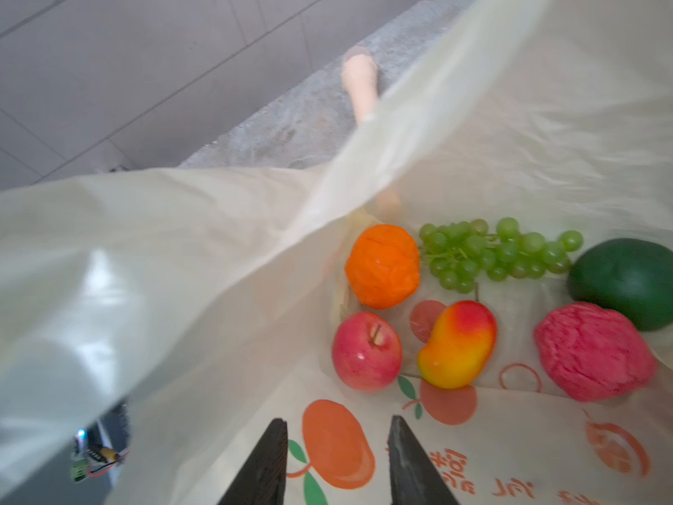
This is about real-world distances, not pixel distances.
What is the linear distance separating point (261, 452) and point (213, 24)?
0.49 meters

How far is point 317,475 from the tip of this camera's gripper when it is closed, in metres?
0.14

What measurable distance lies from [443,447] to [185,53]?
531 mm

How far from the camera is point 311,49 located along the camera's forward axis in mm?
495

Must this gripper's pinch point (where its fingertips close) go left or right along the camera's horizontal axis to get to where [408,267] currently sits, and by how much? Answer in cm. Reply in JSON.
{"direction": "right", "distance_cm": 6.2}

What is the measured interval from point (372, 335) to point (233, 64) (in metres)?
0.43

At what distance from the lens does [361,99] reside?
1.216 feet

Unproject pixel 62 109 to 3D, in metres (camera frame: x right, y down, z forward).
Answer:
(-0.347, -0.169, 0.366)

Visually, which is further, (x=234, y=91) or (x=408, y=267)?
(x=234, y=91)

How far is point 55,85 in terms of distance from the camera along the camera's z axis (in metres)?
0.35

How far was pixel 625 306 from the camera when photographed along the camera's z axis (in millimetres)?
214

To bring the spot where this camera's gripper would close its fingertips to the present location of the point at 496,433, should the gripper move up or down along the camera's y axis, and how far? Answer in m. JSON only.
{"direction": "down", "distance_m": 0.086}

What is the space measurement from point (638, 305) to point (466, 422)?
15.3 centimetres

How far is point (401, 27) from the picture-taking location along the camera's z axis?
0.46 m

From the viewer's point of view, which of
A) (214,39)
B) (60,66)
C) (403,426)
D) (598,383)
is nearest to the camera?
(403,426)

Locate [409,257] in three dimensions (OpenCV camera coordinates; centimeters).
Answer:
(6.3, 0.5, 24.5)

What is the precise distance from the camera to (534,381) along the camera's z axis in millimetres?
243

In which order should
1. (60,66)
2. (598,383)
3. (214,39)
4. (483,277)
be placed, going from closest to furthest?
(598,383), (483,277), (60,66), (214,39)

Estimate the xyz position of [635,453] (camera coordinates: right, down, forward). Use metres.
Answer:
(0.226, 0.141, 0.208)

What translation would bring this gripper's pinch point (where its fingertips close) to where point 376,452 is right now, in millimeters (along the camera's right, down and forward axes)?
(32, 93, 125)

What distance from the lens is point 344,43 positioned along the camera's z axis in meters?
0.52

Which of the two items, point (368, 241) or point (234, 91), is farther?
point (234, 91)

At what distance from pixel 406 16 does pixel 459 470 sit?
0.57 meters

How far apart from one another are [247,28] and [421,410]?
51.0 cm

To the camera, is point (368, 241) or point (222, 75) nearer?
point (368, 241)

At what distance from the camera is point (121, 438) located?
266mm

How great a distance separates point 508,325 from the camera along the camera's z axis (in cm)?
26.7
